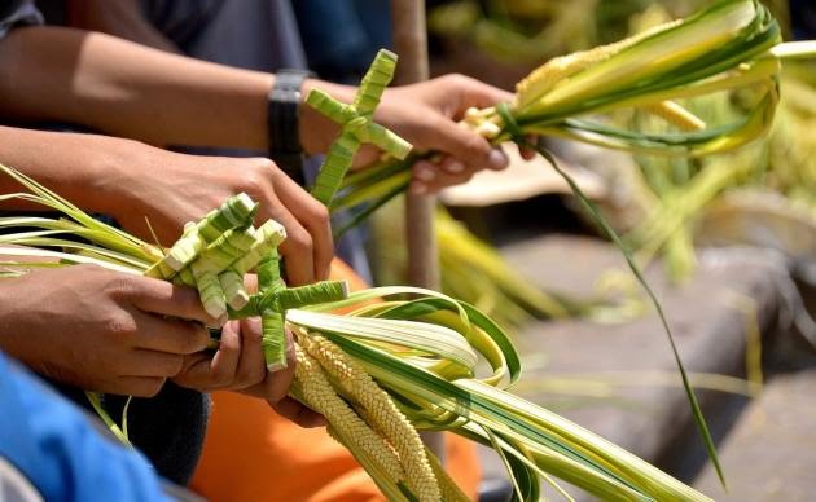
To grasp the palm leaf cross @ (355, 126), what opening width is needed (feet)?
0.2
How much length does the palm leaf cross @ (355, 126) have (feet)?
0.3
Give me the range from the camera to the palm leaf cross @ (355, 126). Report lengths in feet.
3.8
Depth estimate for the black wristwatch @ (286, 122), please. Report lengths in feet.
4.2
